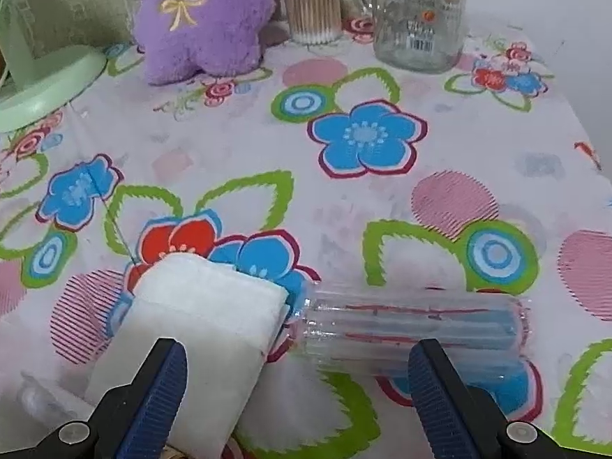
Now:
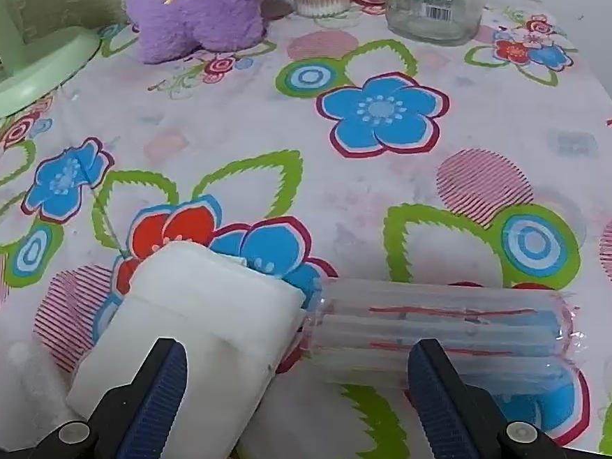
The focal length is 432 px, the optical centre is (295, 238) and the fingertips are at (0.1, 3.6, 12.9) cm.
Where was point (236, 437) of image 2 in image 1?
[236, 418]
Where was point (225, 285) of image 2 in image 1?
[223, 288]
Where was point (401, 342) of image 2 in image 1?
[372, 335]
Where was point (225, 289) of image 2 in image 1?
[224, 292]
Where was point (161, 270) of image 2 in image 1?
[166, 276]
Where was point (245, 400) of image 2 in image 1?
[242, 386]
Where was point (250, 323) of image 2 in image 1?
[245, 320]
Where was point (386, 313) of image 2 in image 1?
[360, 310]
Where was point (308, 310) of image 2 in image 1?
[295, 308]
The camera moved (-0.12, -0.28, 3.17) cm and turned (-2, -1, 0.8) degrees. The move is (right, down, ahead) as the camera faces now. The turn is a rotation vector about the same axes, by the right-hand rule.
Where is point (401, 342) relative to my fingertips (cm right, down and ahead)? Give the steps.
In image 1: (372, 335)
Lens distortion: small
Corrected for the turn = (372, 335) rotated by (2, 1, -0.8) degrees = (380, 318)
Parallax in y = 318 - 342 = -24 px
Pixels from centre = 318 - 238 = 80 px
Depth = (focal length * move down - pixels from centre * move ahead) / parallax = (432 * (-0.28) - 80 * 3.17) / (-24) = (-120.96 - 253.6) / (-24) = -374.56 / (-24) = 15.6 cm
Right of the camera ≈ 4.0 cm
Down from the camera ≈ 3.9 cm
Offset = (right, down, depth) - fingertips = (4.0, 3.9, 15.6) - (0.1, 3.6, 12.9) = (3.9, 0.3, 2.7) cm
Between the fingers? no
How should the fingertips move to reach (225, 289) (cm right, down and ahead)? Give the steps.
In image 1: (224, 292)
Lens distortion: too large to triangulate
Depth ≈ 17.0 cm
Right of the camera = (x - centre x) * depth / focal length = (225 - 295) * 17.0 / 432 = -2.8 cm
Down from the camera = (y - centre y) * depth / focal length = (289 - 238) * 17.0 / 432 = 2.0 cm
Offset = (right, down, depth) - fingertips = (-2.8, 2.0, 17.0) - (0.1, 3.6, 12.9) = (-2.9, -1.6, 4.1) cm
Between the fingers? no
